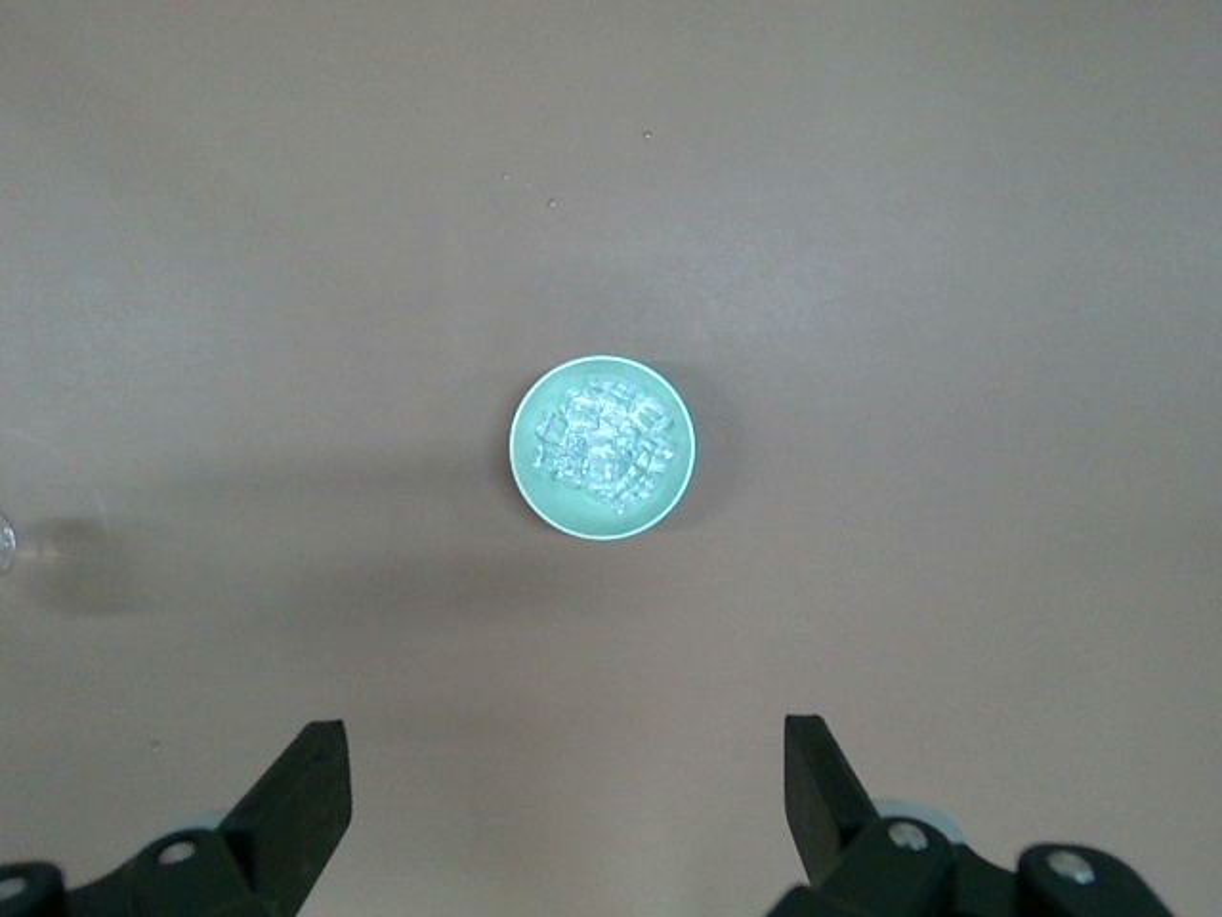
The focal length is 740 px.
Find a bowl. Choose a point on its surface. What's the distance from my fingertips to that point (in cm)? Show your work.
Where the fingertips would meet: at (566, 730), depth ≈ 16.4 cm
Bowl: at (566, 507), depth ≈ 56.7 cm
Forward = object depth - fingertip depth = 56.7 - 16.4 = 40.3 cm
Right of the fingertips ≈ -2.7 cm
Down from the fingertips ≈ -2.5 cm
Distance = sqrt(forward^2 + right^2 + down^2) = sqrt(40.3^2 + (-2.7)^2 + (-2.5)^2) = 40.5 cm
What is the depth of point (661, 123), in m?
0.556
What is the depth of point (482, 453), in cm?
59.1
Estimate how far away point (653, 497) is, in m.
0.563
